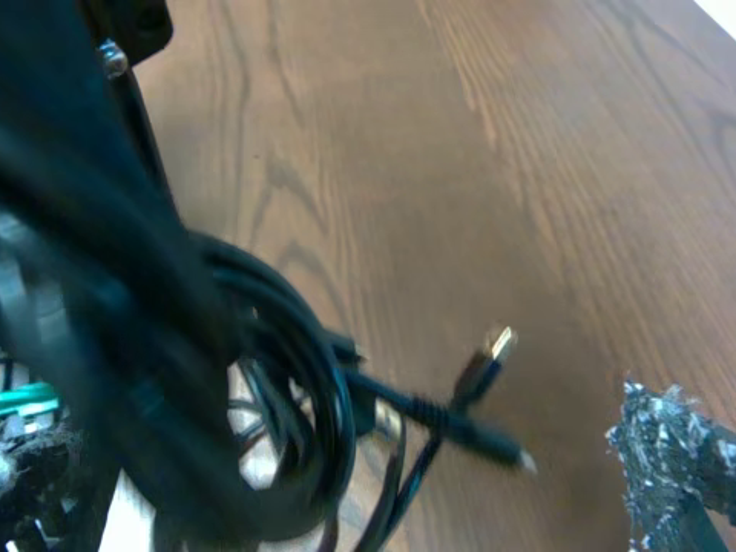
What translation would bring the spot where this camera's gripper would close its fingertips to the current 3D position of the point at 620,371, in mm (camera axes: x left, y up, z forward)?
(-195, -39, 289)

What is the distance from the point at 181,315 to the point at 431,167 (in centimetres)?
45.7

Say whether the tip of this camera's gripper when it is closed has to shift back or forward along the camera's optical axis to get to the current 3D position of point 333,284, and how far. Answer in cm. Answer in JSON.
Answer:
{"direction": "forward", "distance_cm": 33.1}

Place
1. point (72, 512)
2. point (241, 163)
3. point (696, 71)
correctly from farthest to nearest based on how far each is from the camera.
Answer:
point (696, 71)
point (241, 163)
point (72, 512)

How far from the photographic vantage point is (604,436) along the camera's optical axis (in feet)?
1.178

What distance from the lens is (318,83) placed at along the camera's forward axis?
565 mm

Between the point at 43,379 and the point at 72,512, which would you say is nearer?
the point at 43,379

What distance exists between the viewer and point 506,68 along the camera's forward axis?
0.578 m

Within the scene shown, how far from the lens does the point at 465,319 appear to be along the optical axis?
40.8 centimetres

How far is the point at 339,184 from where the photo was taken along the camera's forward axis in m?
0.484

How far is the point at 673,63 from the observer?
1.908 ft

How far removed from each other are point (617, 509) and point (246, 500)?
0.344m

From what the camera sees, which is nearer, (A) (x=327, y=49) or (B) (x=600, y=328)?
(B) (x=600, y=328)

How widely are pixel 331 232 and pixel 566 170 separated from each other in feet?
0.787

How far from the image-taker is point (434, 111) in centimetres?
53.9

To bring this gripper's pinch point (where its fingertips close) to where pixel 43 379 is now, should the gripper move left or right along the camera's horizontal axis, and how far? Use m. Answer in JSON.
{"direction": "left", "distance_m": 0.035}

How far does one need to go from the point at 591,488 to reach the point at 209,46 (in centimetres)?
61.1

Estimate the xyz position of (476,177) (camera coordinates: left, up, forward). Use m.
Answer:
(-0.105, 0.097, 0.489)

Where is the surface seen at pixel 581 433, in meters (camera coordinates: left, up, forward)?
(-0.153, -0.113, 0.360)

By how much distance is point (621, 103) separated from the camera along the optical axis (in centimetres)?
54.5

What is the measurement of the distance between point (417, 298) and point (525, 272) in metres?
0.097

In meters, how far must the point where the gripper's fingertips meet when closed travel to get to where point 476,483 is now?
0.281

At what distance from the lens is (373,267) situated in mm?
434

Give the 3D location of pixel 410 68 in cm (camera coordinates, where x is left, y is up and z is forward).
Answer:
(-4.9, 24.2, 57.7)

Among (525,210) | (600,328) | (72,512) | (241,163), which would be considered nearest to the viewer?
(72,512)

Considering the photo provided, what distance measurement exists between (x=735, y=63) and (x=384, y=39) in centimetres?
40.9

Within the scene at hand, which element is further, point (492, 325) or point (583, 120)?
point (583, 120)
